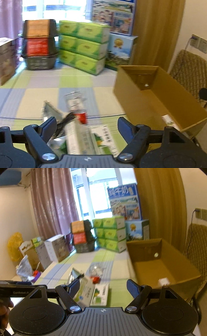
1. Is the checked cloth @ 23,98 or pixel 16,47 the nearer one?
The checked cloth @ 23,98
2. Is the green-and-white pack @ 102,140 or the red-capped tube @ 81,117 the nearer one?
The green-and-white pack
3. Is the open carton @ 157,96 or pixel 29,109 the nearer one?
Pixel 29,109
